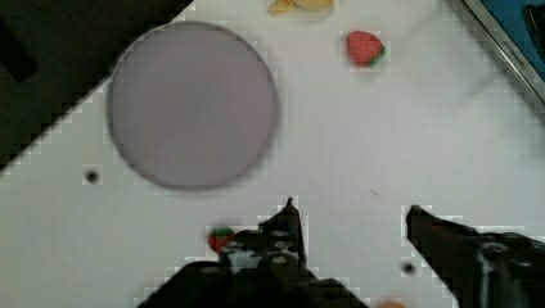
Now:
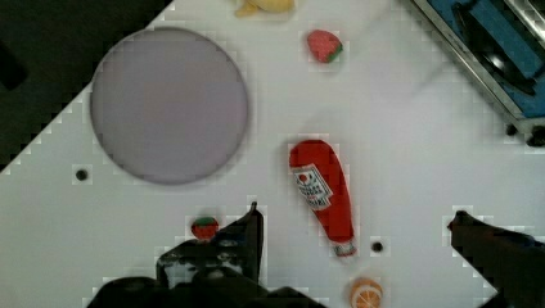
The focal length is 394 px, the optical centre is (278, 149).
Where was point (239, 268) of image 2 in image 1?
on the gripper
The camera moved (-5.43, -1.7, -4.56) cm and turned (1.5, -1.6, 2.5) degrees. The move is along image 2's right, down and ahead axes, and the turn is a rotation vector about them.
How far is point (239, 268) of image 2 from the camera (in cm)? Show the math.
Match in image 1: it moves with the camera, so can't triangulate
Depth by eye ≈ 11.0 cm
